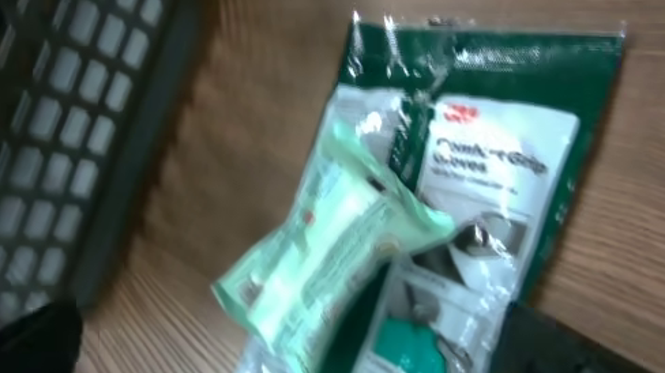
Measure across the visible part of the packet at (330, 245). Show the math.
True size ≈ 10.8 cm
Opposite edges: (254, 334), (393, 173)
Apparent size = √((393 − 254)² + (334 − 173)²) = 213 px
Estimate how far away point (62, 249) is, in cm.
34.0
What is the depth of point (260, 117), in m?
0.314
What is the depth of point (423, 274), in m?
0.208
